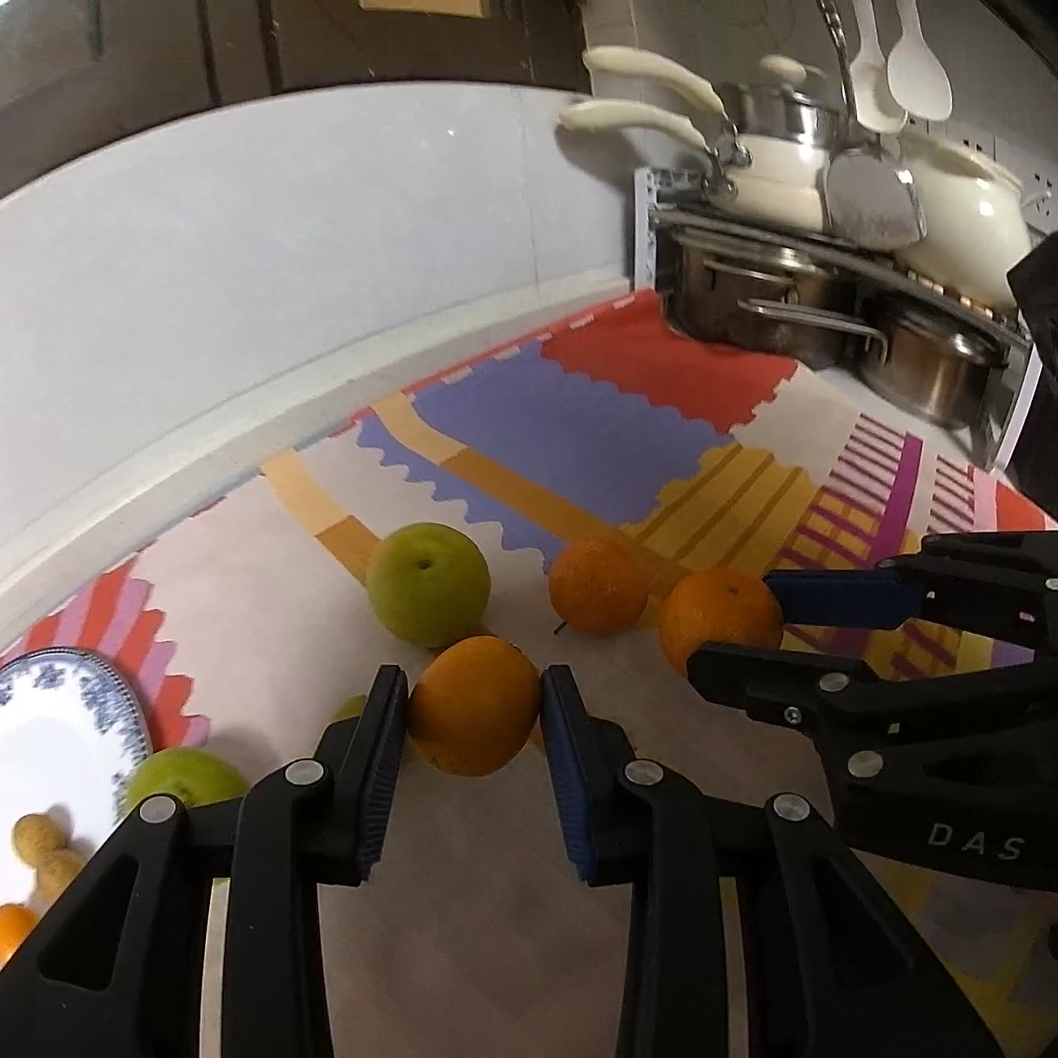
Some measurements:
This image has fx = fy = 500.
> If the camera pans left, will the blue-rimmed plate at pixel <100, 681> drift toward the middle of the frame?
yes
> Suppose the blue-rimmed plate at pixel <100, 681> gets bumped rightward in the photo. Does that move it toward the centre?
yes
